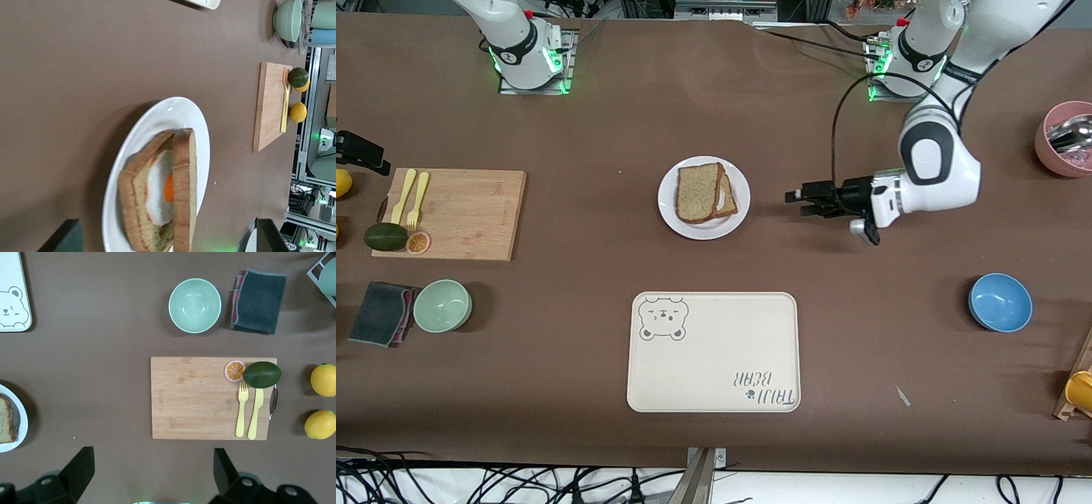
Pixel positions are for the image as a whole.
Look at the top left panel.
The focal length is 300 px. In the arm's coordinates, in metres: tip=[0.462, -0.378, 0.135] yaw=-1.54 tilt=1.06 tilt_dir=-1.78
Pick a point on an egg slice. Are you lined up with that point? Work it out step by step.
Egg slice: at (159, 190)
Where the gripper would land if lowered vertically: (20, 168)
Gap right in the image ≈ 0.128 m
Gap up in the image ≈ -0.078 m
Image right, in the arm's axes = (cos(yaw), sin(yaw)) = (cos(-1.54), sin(-1.54)) = (0.031, -1.000)
Image up, in the arm's axes = (-sin(yaw), cos(yaw)) = (1.000, 0.031)
Move = gap right · image right + gap up · image up = 0.128 · (0.031, -1.000) + (-0.078) · (1.000, 0.031) = (-0.074, -0.130) m
Goal = tip + move = (0.462, -0.378) + (-0.074, -0.130) = (0.388, -0.508) m
Distance to move = √((-0.074)² + (-0.130)²) = 0.150 m
Lined up (within 0.02 m)? 0.150 ≥ 0.02, so no
